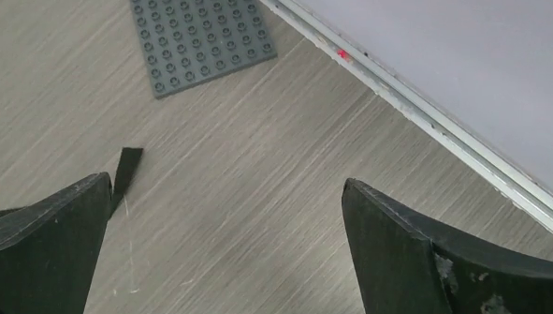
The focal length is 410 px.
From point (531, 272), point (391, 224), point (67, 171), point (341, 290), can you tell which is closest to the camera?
point (531, 272)

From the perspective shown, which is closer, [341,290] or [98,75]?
[341,290]

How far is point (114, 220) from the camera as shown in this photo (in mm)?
366

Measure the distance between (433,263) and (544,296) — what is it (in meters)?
0.029

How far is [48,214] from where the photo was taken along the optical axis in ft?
0.325

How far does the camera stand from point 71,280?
0.112 metres

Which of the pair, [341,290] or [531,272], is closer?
[531,272]

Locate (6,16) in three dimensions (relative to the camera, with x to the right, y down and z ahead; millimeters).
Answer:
(-318, -165, 436)

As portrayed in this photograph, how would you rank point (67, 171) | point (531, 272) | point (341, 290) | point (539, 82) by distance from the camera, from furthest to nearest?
point (67, 171), point (341, 290), point (539, 82), point (531, 272)

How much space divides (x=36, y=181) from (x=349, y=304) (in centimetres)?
31.4

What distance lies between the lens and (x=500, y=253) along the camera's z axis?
0.086m

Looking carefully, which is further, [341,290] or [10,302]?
[341,290]

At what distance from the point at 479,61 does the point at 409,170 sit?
0.106 metres

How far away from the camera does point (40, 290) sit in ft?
0.308

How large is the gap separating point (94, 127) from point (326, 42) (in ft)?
0.811

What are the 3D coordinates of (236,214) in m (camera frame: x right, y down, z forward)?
(-0.037, 0.051, 0.362)

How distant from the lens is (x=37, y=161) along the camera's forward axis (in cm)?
38.6

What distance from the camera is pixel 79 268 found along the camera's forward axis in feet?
0.387

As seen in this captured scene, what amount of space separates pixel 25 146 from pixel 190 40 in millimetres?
203

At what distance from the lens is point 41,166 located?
38.5 cm

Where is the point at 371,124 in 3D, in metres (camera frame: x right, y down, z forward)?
(0.085, -0.030, 0.376)

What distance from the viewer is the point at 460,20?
0.281 m

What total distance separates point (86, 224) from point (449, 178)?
12.33 inches
